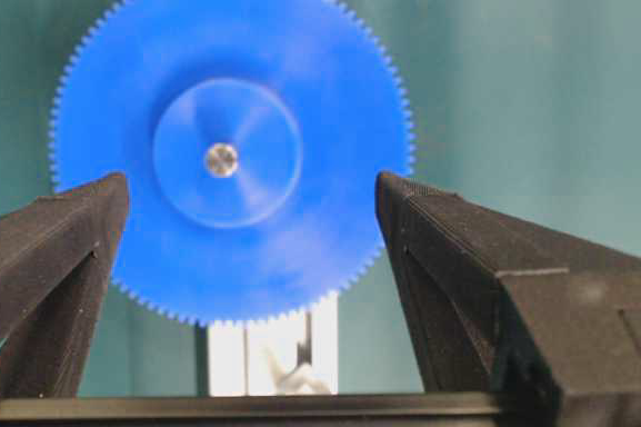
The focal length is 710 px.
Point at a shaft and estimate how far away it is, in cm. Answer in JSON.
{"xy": [222, 160], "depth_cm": 26.3}
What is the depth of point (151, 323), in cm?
35.0
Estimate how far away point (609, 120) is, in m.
0.33
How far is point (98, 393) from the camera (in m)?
0.36
